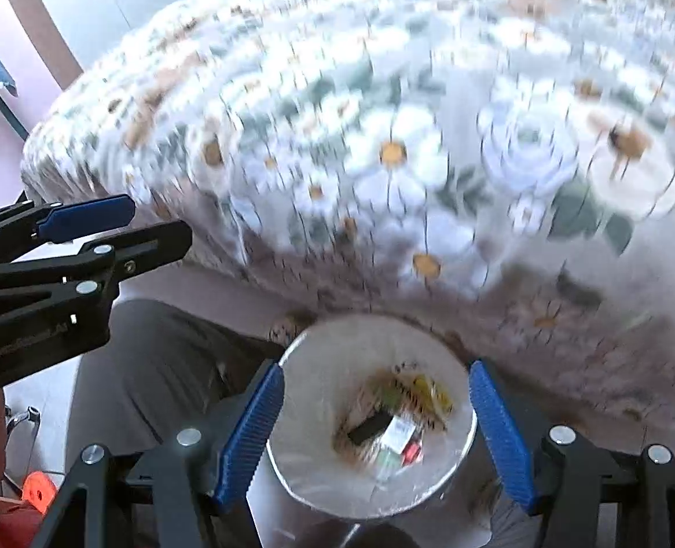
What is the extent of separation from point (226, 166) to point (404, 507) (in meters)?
0.370

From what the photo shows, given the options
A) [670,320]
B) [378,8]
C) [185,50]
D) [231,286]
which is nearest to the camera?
[670,320]

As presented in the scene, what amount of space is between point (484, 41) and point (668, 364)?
0.294 m

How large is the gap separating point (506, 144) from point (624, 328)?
0.456 feet

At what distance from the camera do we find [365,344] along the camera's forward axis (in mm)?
470

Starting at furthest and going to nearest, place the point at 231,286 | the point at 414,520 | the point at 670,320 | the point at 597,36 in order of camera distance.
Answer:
the point at 231,286, the point at 414,520, the point at 597,36, the point at 670,320

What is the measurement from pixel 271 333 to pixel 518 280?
0.596 meters

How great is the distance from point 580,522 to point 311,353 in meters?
0.421

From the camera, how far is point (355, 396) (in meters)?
0.622

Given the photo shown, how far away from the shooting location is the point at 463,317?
9.79 inches

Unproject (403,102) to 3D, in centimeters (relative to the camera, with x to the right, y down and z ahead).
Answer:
(4.2, -11.7, 21.7)

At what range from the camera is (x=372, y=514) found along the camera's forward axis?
310mm

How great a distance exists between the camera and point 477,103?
196mm

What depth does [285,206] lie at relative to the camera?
0.882ft

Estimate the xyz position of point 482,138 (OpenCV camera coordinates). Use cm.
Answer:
(8.5, -8.2, 18.8)

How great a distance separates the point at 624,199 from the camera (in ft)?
0.482

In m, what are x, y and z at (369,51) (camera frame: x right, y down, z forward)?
(0.022, -0.192, 0.261)

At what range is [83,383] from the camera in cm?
27.2

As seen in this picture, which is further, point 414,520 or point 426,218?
point 414,520

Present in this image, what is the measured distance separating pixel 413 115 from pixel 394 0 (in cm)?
28.3

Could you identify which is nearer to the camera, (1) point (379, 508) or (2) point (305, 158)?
(2) point (305, 158)

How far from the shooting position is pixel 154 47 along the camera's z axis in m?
0.543

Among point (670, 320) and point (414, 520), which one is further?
point (414, 520)
